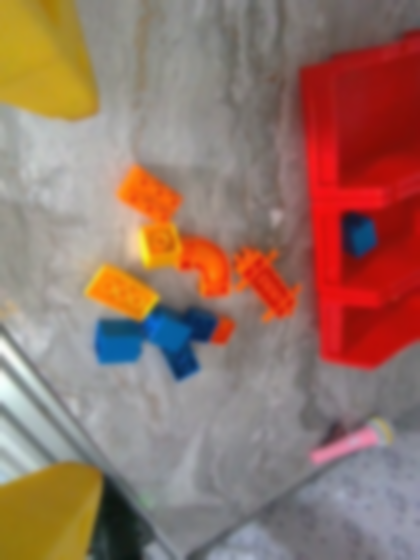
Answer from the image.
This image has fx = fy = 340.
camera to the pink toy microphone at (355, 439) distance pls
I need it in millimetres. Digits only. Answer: 656
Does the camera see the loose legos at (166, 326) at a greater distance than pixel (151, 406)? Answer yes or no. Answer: No
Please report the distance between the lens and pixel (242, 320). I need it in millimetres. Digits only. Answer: 427
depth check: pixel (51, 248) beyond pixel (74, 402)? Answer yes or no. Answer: No
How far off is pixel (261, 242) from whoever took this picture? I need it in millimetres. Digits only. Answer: 386
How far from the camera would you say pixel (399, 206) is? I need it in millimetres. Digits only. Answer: 445
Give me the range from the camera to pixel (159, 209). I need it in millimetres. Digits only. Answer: 300
